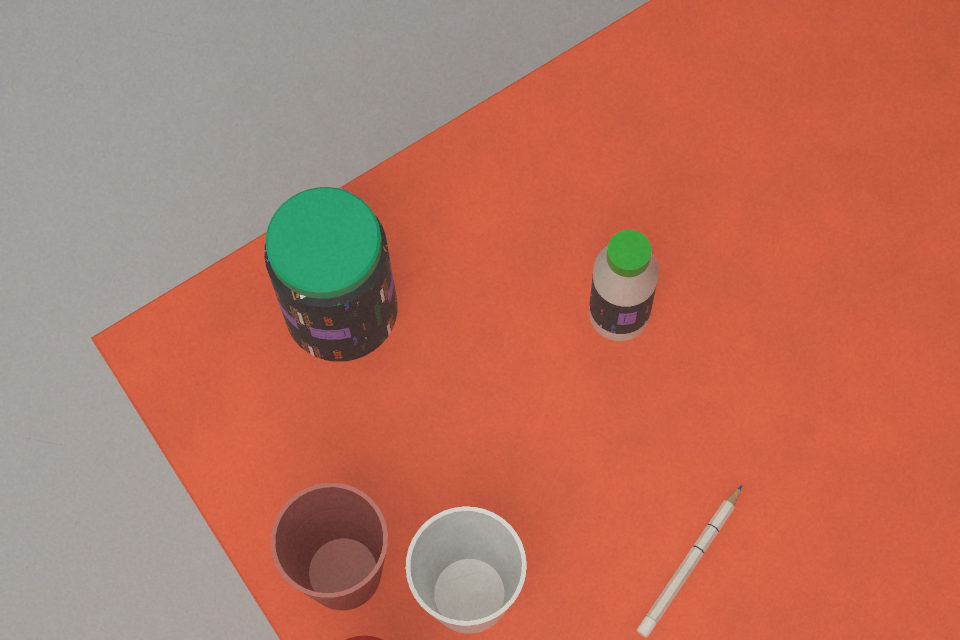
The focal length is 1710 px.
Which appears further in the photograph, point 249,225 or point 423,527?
point 249,225

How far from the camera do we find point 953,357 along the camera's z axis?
126.3 cm

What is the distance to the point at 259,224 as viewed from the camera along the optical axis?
198.0 centimetres

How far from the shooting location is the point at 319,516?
1.173m

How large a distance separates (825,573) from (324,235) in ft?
1.390

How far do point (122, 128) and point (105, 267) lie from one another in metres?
0.178

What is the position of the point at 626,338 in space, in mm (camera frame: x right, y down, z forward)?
(108, 14, 1268)

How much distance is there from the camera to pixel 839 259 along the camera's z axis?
129.2 cm

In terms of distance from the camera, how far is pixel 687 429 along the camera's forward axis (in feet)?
4.090

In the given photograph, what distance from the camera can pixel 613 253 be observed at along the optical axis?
1.169m

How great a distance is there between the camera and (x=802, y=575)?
3.959 ft

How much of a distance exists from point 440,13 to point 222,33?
265mm

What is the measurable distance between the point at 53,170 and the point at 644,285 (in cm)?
103.6

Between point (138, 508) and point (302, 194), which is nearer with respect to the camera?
point (302, 194)

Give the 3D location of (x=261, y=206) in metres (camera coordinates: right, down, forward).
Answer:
(-0.254, -0.132, 1.988)

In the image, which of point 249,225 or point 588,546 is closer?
point 588,546

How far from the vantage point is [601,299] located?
47.77 inches
